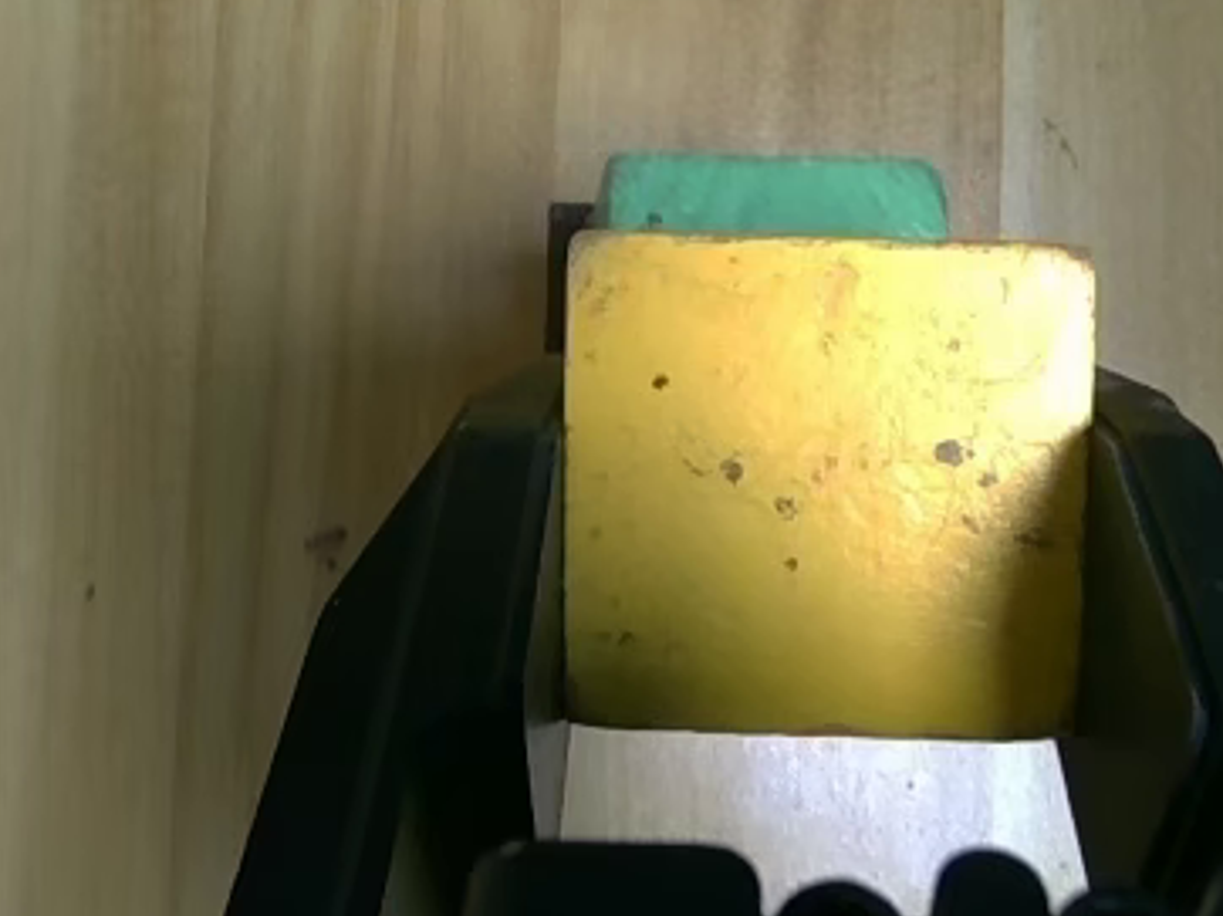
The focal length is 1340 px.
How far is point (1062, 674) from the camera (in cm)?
10.3
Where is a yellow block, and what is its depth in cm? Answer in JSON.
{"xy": [826, 434], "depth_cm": 10.2}
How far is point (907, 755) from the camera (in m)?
0.229
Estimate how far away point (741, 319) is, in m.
0.102
